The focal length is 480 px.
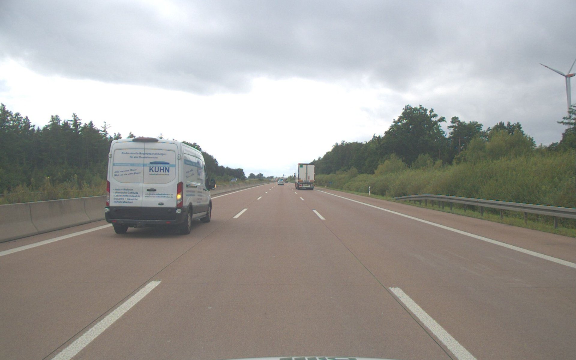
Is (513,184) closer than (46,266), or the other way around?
(46,266)

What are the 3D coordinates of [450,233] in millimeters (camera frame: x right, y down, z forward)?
(4698, 1617, 14447)

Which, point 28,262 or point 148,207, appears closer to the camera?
point 28,262

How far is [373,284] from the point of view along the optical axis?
23.8 feet

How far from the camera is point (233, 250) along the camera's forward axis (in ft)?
35.0

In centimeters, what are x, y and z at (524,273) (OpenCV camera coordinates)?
(398, 157, 832)

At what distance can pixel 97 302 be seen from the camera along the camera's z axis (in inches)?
235

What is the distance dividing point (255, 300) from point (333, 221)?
12.4 metres

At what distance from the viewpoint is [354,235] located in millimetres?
13571

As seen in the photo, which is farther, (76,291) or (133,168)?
(133,168)

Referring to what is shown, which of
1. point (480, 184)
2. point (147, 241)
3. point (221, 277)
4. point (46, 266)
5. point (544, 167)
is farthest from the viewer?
point (480, 184)

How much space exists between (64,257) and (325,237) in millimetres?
6568

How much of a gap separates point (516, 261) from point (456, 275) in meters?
2.31

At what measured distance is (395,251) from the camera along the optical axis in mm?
10690

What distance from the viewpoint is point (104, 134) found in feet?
33.1

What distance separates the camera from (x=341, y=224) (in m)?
17.0

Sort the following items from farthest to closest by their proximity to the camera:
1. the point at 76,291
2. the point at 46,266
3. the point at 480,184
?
the point at 480,184 > the point at 46,266 > the point at 76,291

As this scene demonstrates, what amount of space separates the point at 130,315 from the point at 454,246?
8440mm

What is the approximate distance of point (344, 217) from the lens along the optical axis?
20.3 metres

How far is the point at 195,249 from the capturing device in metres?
10.7

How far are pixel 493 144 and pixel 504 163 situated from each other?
19.3ft

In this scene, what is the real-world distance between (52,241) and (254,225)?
6634 millimetres

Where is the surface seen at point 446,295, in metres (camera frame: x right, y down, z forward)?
(2.10, 1.54, 6.61)
